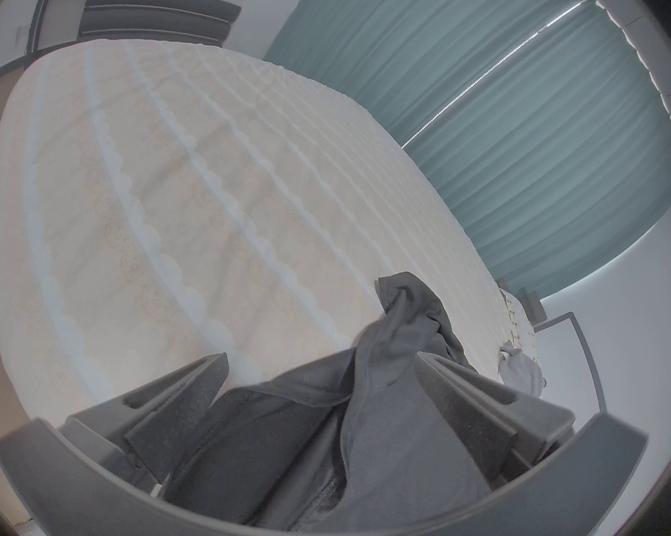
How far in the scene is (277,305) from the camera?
0.156 meters

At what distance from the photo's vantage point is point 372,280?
0.825ft

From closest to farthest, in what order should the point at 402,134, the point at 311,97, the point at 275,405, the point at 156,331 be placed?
the point at 156,331 → the point at 275,405 → the point at 311,97 → the point at 402,134

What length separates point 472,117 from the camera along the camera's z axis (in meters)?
1.017

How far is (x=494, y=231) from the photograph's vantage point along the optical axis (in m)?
1.316

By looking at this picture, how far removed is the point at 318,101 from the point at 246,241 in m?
0.589

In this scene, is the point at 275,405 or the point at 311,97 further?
the point at 311,97

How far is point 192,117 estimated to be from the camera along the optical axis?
168 mm

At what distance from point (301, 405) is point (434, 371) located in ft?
0.318

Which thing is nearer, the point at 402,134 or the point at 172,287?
the point at 172,287

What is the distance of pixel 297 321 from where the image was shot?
0.531 feet

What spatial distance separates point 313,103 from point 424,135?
1.156 metres

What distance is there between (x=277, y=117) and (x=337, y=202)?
0.192 metres

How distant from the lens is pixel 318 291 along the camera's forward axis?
0.189 meters

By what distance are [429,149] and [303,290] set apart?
156.4cm

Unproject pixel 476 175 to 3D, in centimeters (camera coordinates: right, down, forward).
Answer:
(100.7, -64.1, 120.1)

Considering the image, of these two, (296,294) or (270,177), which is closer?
(296,294)

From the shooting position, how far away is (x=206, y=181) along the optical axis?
15.6 centimetres

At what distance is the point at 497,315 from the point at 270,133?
42.04 inches

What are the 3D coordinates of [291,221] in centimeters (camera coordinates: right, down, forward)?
(-4.6, -4.8, 20.5)

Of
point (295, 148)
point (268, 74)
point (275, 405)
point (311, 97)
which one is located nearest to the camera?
point (275, 405)

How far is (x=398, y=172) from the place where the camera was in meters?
0.630

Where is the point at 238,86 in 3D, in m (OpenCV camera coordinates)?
(-0.169, -0.328, 0.260)
